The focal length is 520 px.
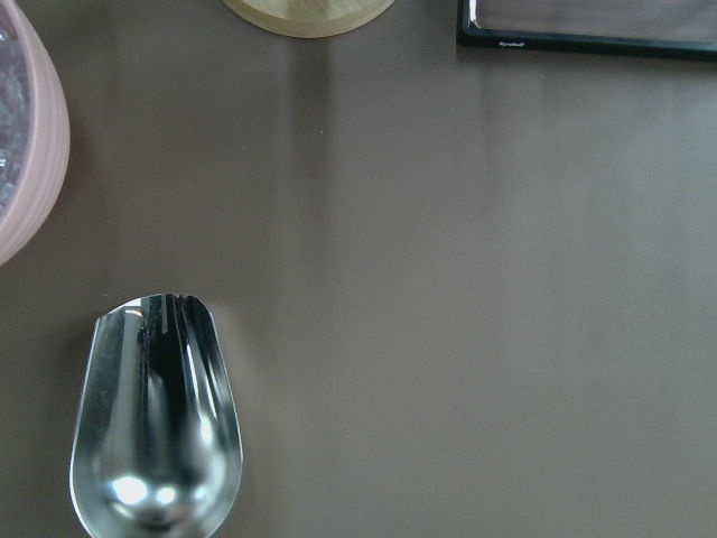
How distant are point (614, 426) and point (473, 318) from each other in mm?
117

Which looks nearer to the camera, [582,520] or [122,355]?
[122,355]

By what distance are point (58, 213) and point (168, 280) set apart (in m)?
0.081

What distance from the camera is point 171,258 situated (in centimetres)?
32.9

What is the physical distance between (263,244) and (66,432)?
17.2 cm

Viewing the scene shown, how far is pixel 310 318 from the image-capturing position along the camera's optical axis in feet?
1.091

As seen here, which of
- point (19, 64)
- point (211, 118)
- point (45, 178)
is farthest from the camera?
point (211, 118)

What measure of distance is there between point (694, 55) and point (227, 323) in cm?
34.8

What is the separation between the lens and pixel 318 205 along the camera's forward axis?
0.333m

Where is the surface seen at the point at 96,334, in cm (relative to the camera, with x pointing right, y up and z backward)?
(-15.5, -4.0, -30.4)

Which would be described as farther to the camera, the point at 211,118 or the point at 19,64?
the point at 211,118

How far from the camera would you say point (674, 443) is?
0.340 meters

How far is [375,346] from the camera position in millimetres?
334

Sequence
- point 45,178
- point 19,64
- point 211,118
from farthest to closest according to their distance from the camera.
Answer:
point 211,118 → point 19,64 → point 45,178

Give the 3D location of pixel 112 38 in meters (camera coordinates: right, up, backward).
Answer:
(-0.157, 0.145, -0.328)

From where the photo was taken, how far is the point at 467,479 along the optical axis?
13.21 inches

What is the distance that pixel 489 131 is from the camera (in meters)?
0.336

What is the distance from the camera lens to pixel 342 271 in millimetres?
333

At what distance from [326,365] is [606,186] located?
0.710 ft

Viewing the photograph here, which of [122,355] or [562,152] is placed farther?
[562,152]

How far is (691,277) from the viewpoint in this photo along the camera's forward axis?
0.340 meters

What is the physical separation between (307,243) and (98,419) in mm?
160

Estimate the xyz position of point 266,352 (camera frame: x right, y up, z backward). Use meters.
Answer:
(-0.060, -0.055, -0.332)
